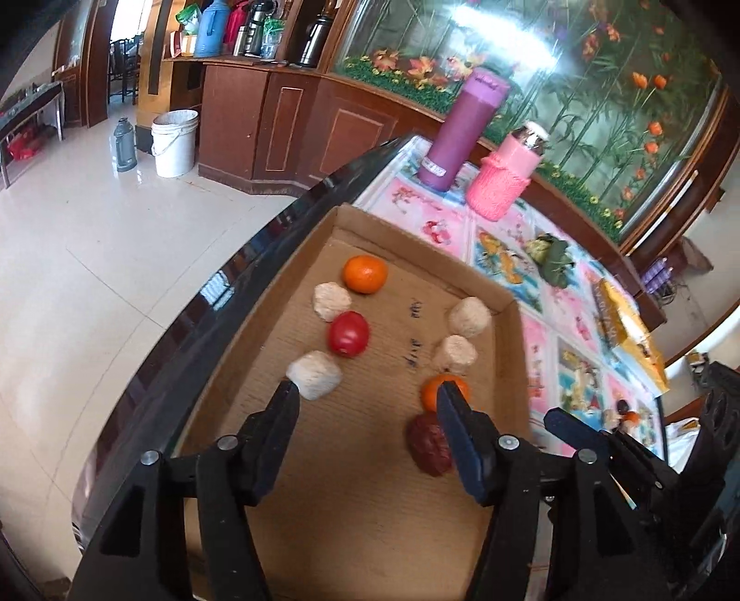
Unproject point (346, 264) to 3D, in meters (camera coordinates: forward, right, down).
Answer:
(0.225, -0.018, -0.037)

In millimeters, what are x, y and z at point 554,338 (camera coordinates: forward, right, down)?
(321, 249, 37)

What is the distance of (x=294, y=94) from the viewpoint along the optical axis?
100.7cm

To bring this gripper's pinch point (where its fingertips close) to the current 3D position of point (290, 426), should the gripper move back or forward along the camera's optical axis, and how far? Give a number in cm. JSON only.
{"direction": "back", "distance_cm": 3.3}

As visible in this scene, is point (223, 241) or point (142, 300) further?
point (223, 241)

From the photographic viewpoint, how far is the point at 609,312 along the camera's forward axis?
15.95 inches

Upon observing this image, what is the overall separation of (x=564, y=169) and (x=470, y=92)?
1163 mm

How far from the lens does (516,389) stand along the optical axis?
0.21m

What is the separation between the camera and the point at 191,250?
1.07 m

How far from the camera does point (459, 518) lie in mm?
156

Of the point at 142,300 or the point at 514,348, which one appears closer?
the point at 514,348

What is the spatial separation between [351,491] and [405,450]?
47 mm

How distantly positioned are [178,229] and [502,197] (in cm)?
134.6

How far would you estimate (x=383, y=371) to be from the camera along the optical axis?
8.07 inches

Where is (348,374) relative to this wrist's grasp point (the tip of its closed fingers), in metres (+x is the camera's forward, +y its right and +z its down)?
(0.064, -0.014, 0.009)

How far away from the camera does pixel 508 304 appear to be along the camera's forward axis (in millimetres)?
273

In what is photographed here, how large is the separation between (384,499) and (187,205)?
62.26 inches

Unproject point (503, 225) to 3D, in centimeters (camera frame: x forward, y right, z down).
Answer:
(45.6, 24.3, -15.5)

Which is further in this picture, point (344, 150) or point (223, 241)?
point (344, 150)

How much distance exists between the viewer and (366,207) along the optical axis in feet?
1.06

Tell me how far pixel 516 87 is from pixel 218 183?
1636mm

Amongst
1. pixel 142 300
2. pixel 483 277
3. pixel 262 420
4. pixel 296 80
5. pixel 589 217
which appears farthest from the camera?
pixel 589 217

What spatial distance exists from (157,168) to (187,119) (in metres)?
0.36

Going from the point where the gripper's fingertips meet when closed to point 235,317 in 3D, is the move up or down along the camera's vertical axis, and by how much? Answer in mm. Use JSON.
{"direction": "up", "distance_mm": 30}

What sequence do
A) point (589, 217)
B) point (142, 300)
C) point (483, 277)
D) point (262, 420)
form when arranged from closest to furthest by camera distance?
point (262, 420)
point (483, 277)
point (142, 300)
point (589, 217)

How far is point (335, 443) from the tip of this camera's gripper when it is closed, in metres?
0.06

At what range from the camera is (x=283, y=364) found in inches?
7.21
